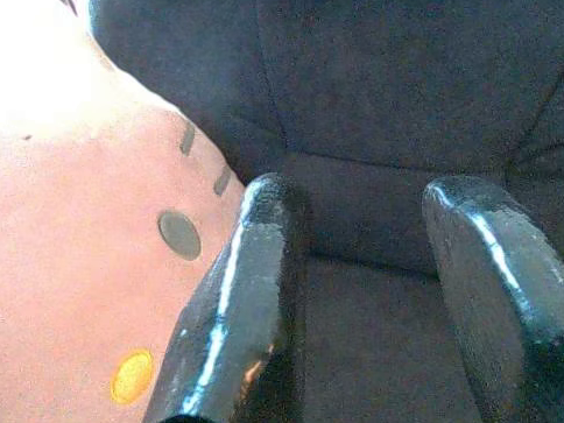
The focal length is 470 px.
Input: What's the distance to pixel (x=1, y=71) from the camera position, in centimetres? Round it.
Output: 32cm
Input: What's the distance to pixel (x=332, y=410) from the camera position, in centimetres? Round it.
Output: 37cm
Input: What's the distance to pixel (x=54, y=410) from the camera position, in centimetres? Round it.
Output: 26cm
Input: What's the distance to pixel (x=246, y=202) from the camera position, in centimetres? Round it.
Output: 8cm
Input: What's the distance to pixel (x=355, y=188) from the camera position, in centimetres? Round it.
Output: 46cm
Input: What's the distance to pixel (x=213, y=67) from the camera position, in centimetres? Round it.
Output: 47cm
